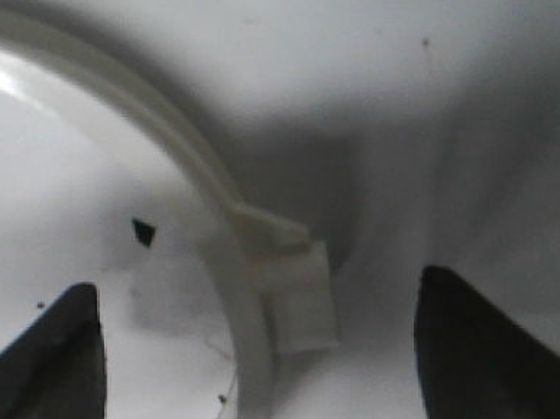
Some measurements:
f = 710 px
**Question:** Depth estimate for the surface at [316, 291], please. (Unit: inches) Round it.
**Answer:** 5 inches

**Question:** The surface at [297, 171]: less than 7 inches from camera?
**Answer:** yes

**Question:** depth from camera for the surface at [132, 116]
(Unit: inches) Round it.
**Answer:** 5 inches

**Question:** Is it the surface at [75, 412] or the surface at [384, 305] that's farther from the camera?
**Answer:** the surface at [384, 305]

**Question:** What is the distance between the camera and the surface at [217, 247], in inches? Round it.
**Answer:** 5 inches

